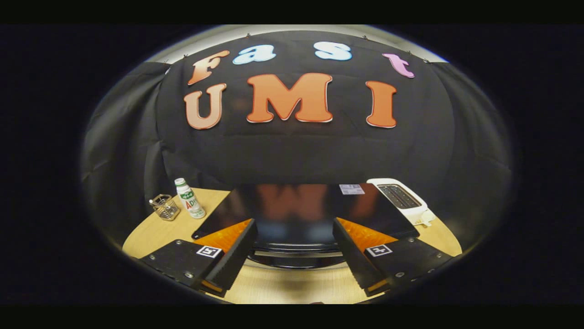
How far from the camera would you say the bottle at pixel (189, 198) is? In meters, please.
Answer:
Close to 0.44m.
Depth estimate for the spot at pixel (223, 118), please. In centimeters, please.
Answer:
The camera is 68cm from the spot at pixel (223, 118).
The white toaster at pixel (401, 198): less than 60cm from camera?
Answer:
yes
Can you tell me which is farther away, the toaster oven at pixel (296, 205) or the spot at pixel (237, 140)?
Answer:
That's the spot at pixel (237, 140).
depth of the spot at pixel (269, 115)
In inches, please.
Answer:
Depth: 26in.
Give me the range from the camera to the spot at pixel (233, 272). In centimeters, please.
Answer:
Roughly 7cm.
